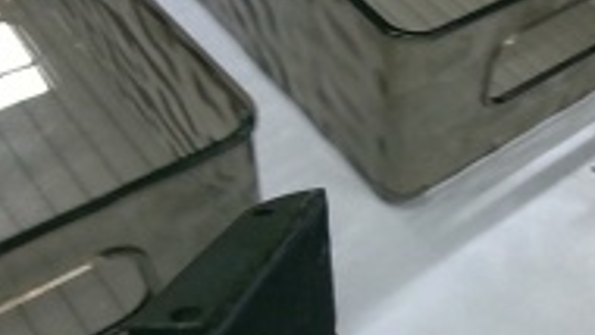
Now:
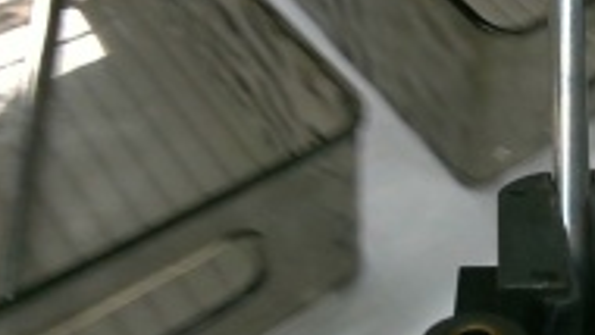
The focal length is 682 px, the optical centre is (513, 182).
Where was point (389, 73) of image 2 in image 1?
[306, 86]
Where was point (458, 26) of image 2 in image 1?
[366, 31]
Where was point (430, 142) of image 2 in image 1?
[350, 157]
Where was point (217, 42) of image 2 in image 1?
[119, 54]
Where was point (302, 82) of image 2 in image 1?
[197, 91]
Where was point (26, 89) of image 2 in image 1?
out of view
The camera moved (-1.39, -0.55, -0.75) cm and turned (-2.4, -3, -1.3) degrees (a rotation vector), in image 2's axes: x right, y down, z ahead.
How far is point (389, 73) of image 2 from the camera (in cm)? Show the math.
In image 1: (306, 86)
Lens distortion: small
With the camera's turn undone = (306, 86) rotated by (2.4, 3, 1.3) degrees = (346, 54)
Shift in x = 346 - 389 = -43 px
Pixels from centre = 346 - 513 = -167 px
Depth = (focal length * move right - pixels from centre * move ahead) / shift = (682 * (-1.39) - (-167) * (-0.75)) / (-43) = (-947.98 - 125.25) / (-43) = -1073.23 / (-43) = 25.0 cm
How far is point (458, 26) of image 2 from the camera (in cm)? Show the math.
In image 1: (366, 31)
Lens distortion: small
With the camera's turn undone = (366, 31) rotated by (2.4, 3, 1.3) degrees = (405, -1)
Shift in x = 405 - 458 = -53 px
Pixels from centre = 405 - 513 = -108 px
Depth = (focal length * move right - pixels from centre * move ahead) / shift = (682 * (-1.39) - (-108) * (-0.75)) / (-53) = (-947.98 - 81) / (-53) = -1028.98 / (-53) = 19.4 cm
